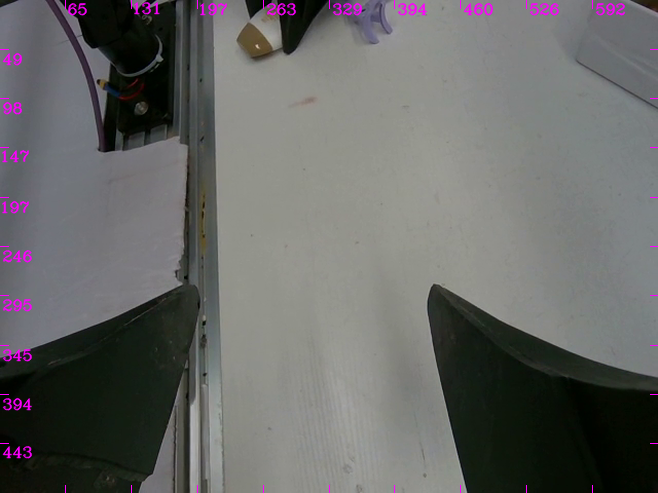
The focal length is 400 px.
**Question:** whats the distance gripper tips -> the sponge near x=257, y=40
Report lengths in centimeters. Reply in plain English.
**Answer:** Distance from the fingertips to the sponge near x=257, y=40: 39.8 cm.

